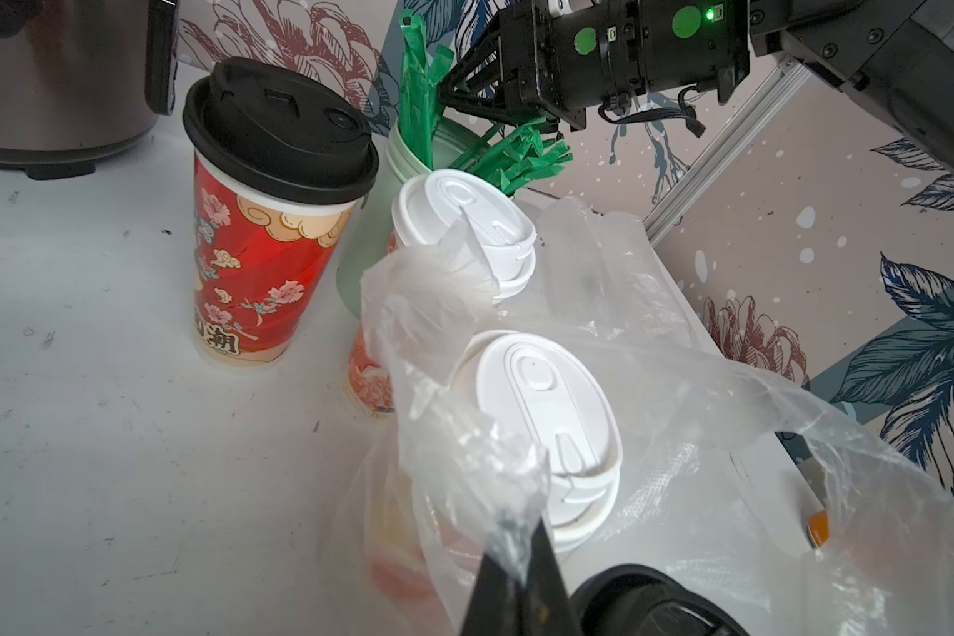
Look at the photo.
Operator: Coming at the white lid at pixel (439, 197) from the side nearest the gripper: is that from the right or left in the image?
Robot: right
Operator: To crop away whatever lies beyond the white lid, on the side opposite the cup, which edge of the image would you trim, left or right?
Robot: right
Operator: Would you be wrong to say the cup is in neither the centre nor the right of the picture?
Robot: no
